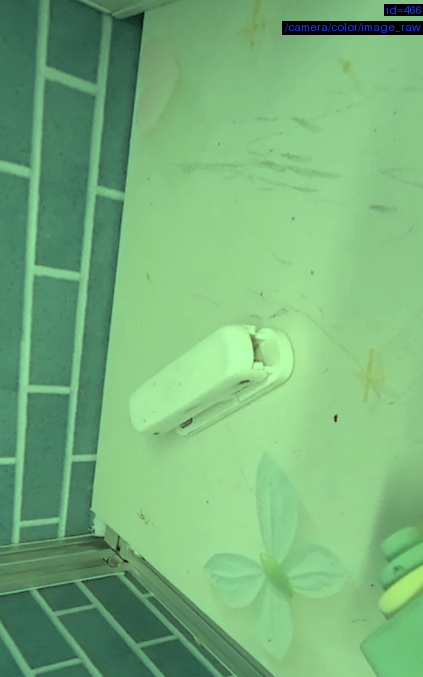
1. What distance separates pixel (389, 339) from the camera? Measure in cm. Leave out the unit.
26.4
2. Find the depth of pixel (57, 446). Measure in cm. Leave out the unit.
50.2
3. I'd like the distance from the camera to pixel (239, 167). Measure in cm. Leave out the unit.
36.2
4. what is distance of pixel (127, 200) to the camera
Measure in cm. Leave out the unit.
46.7
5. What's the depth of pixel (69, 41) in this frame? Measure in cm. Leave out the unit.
46.3
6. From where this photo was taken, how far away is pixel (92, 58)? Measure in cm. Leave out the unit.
47.2
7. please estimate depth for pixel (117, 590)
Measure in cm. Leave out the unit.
47.6
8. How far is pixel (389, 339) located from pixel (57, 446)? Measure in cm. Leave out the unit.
32.9
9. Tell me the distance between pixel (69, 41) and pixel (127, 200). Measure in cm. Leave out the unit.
10.1
